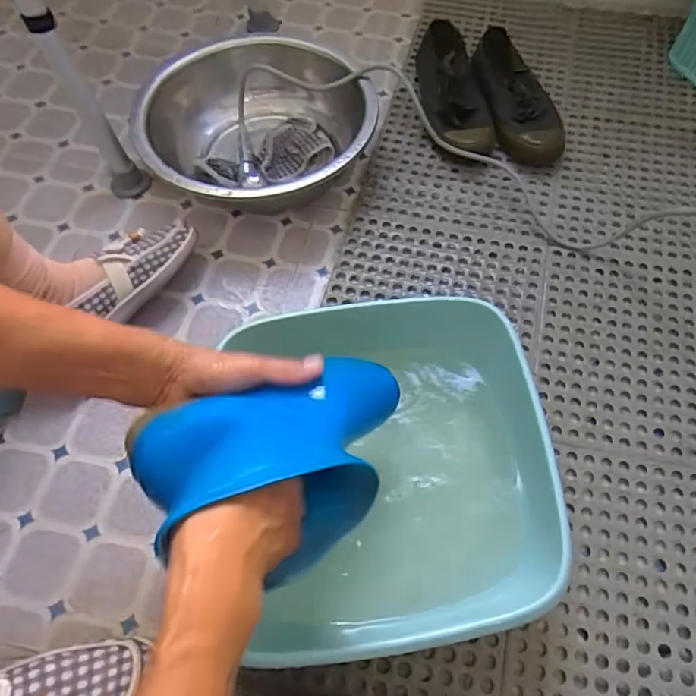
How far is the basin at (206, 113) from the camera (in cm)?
77.4
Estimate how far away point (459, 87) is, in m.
0.784
